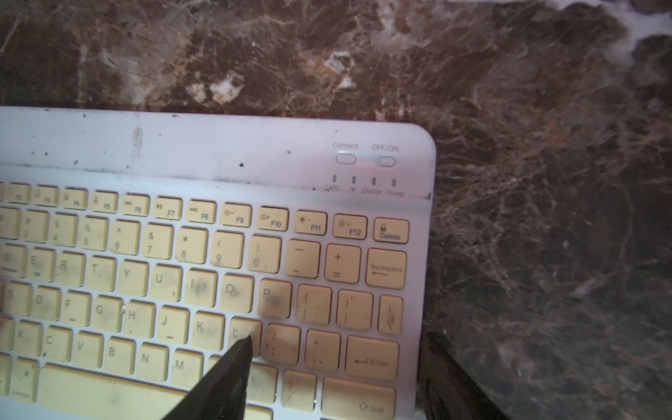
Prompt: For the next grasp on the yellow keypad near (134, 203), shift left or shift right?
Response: From what I can see, left.

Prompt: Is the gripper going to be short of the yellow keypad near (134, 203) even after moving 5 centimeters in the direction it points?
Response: No.

